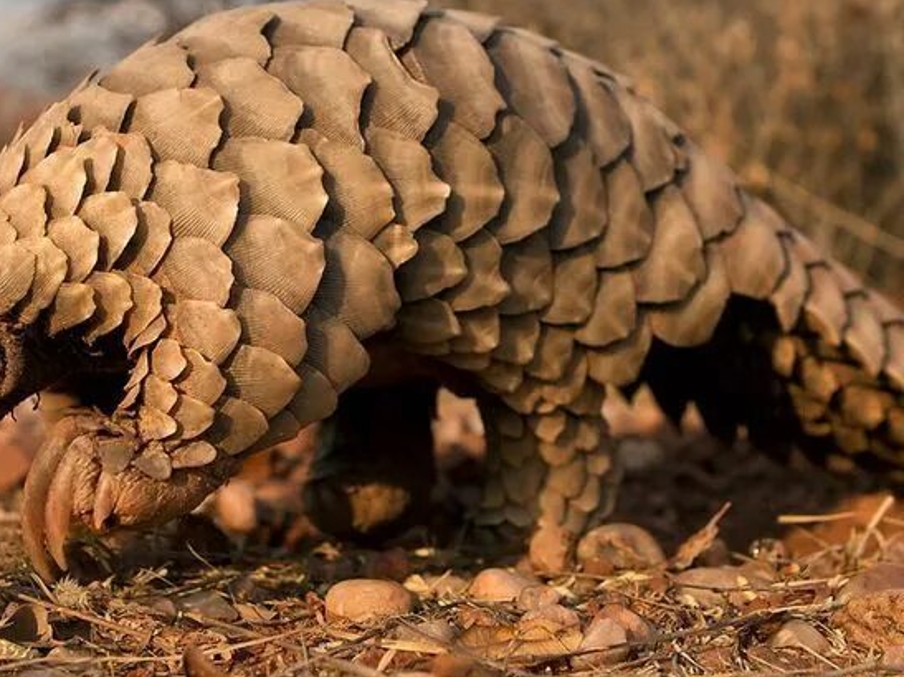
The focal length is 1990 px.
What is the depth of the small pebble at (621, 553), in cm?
67.0
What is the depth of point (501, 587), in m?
0.622
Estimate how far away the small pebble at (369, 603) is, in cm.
58.9
